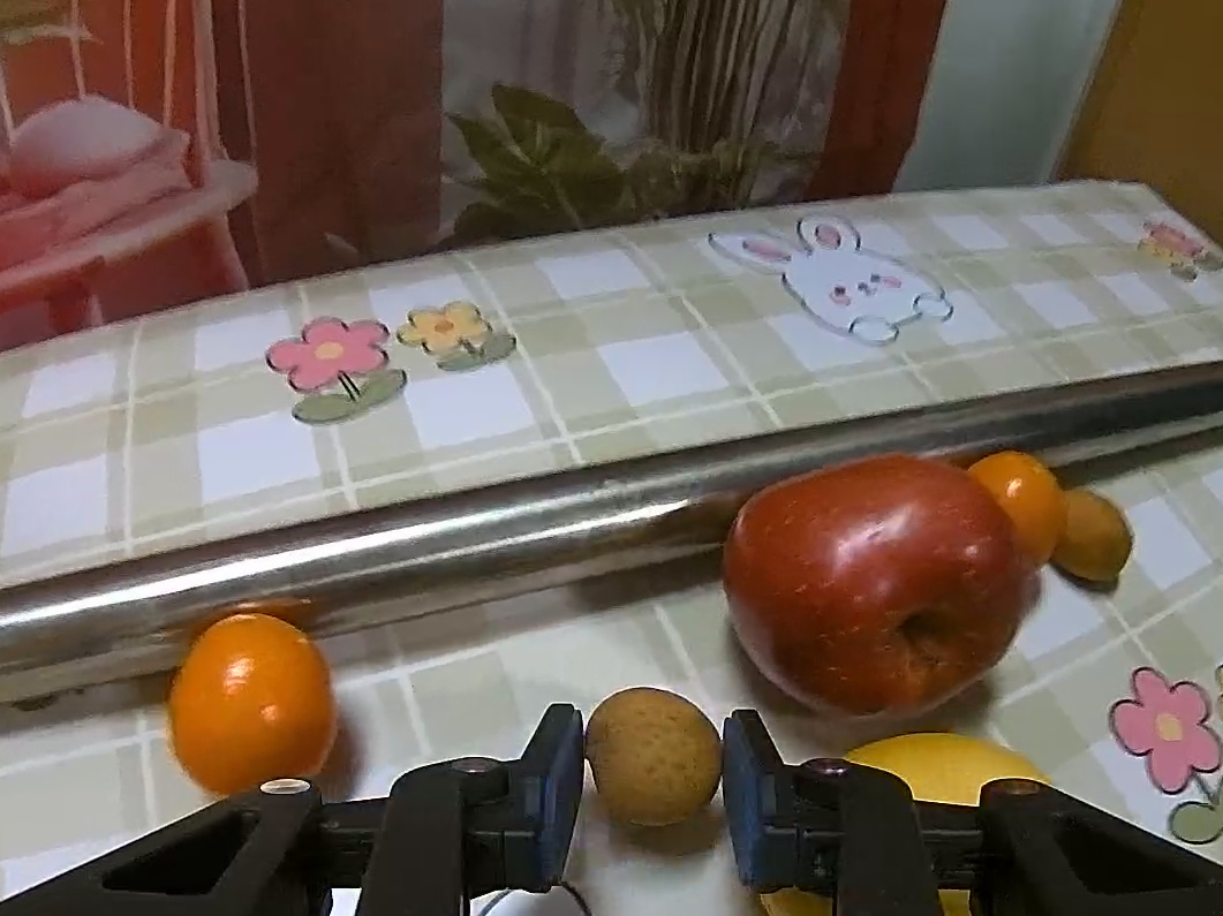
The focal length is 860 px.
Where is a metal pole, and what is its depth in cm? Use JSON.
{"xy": [372, 567], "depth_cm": 17.7}
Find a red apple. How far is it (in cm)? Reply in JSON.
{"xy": [878, 582], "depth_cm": 15.7}
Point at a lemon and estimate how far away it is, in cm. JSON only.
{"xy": [949, 770], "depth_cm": 13.2}
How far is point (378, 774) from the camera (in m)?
0.168
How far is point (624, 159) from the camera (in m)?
0.513
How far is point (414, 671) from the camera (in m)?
0.185
